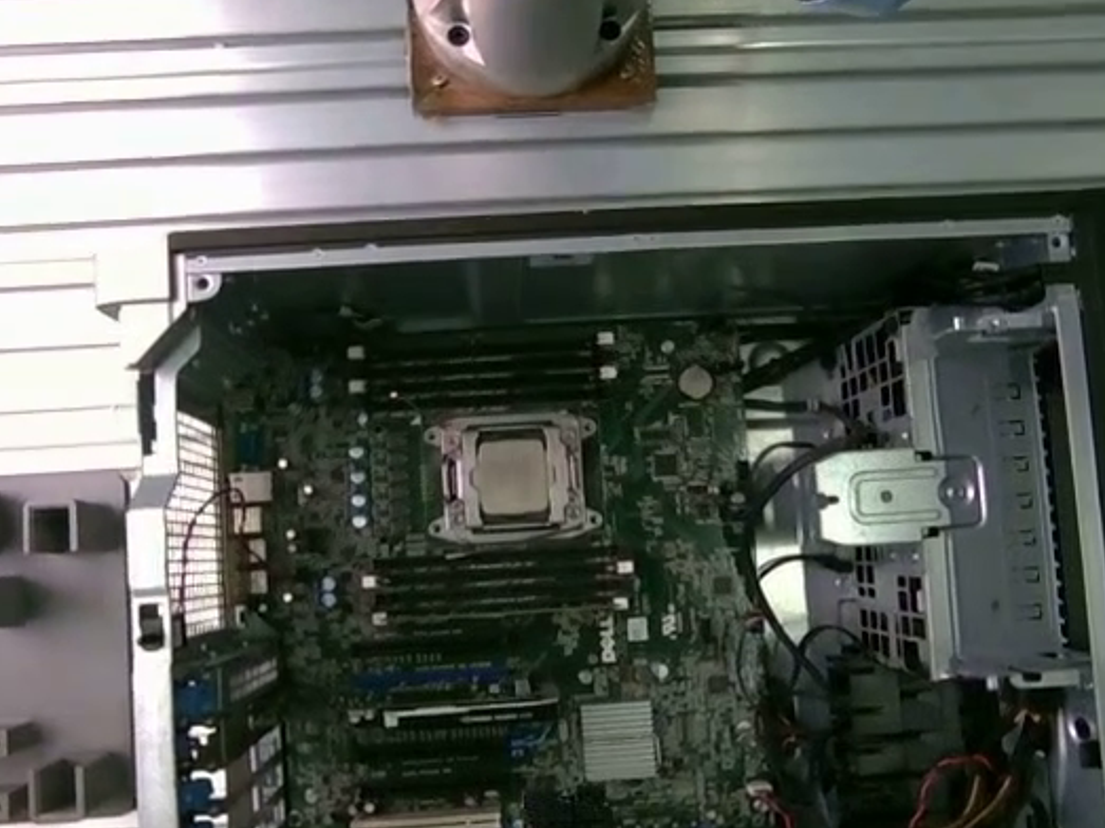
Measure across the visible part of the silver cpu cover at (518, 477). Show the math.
Real size ≈ 8.3 cm
Opposite edges: (443, 482), (582, 473)
Apparent size = √((582 - 443)² + (482 - 473)²) = 139 px
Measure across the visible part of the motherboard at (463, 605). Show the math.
Real size ≈ 28.4 cm
Opposite edges: (263, 616), (742, 591)
Apparent size = √((742 - 263)² + (616 - 591)²) = 480 px
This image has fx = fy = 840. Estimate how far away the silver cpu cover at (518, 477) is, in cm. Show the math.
Depth = focal length · real size / apparent size = 840 · 8.3 / 139 = 50.2 cm
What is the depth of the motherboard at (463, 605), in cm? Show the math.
Depth = focal length · real size / apparent size = 840 · 28.4 / 480 = 49.7 cm
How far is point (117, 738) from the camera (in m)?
0.50
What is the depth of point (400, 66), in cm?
54.1
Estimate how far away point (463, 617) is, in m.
0.49
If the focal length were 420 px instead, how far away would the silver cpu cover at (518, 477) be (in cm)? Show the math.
Depth = focal length · real size / apparent size = 420 · 8.3 / 139 = 25.1 cm
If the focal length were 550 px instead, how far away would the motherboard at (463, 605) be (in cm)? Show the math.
Depth = focal length · real size / apparent size = 550 · 28.4 / 480 = 32.5 cm
